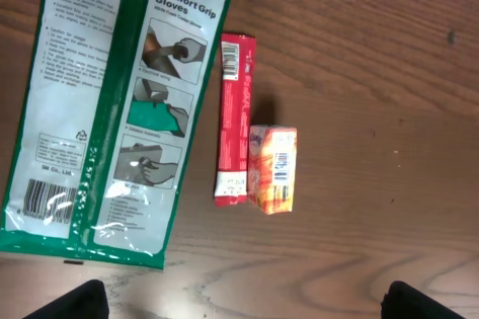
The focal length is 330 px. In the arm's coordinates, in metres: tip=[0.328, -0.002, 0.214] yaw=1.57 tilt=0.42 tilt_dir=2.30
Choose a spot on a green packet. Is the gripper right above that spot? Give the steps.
Green packet: at (122, 64)
Where the gripper would land: (167, 180)
Gap right in the picture ≈ -0.033 m
Gap up in the picture ≈ 0.096 m
Picture right, in the arm's axes = (cos(yaw), sin(yaw)) = (cos(1.57), sin(1.57)) = (0.001, 1.000)
Picture up, in the arm's axes = (-sin(yaw), cos(yaw)) = (-1.000, 0.001)
Move = gap right * picture right + gap up * picture up = -0.033 * (0.001, 1.000) + 0.096 * (-1.000, 0.001) = (-0.096, -0.033) m
Goal = tip + move = (0.328, -0.002) + (-0.096, -0.033) = (0.232, -0.035) m
Distance to move = sqrt((-0.096)^2 + (-0.033)^2) = 0.102 m
Lined up (within 0.02 m)? 0.102 >= 0.02, so no
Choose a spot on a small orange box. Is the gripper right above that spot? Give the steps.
Small orange box: at (272, 140)
Where the gripper would land: (167, 180)
Gap right in the picture ≈ 0.083 m
Gap up in the picture ≈ 0.037 m
Picture right, in the arm's axes = (cos(yaw), sin(yaw)) = (cos(1.57), sin(1.57)) = (0.001, 1.000)
Picture up, in the arm's axes = (-sin(yaw), cos(yaw)) = (-1.000, 0.001)
Move = gap right * picture right + gap up * picture up = 0.083 * (0.001, 1.000) + 0.037 * (-1.000, 0.001) = (-0.037, 0.083) m
Goal = tip + move = (0.328, -0.002) + (-0.037, 0.083) = (0.291, 0.081) m
Distance to move = sqrt((-0.037)^2 + 0.083^2) = 0.091 m
Lined up (within 0.02 m)? 0.091 >= 0.02, so no
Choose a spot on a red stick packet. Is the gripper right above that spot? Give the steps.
Red stick packet: at (238, 45)
Where the gripper would land: (167, 180)
Gap right in the picture ≈ 0.066 m
Gap up in the picture ≈ 0.119 m
Picture right, in the arm's axes = (cos(yaw), sin(yaw)) = (cos(1.57), sin(1.57)) = (0.001, 1.000)
Picture up, in the arm's axes = (-sin(yaw), cos(yaw)) = (-1.000, 0.001)
Move = gap right * picture right + gap up * picture up = 0.066 * (0.001, 1.000) + 0.119 * (-1.000, 0.001) = (-0.119, 0.066) m
Goal = tip + move = (0.328, -0.002) + (-0.119, 0.066) = (0.209, 0.064) m
Distance to move = sqrt((-0.119)^2 + 0.066^2) = 0.136 m
Lined up (within 0.02 m)? 0.136 >= 0.02, so no
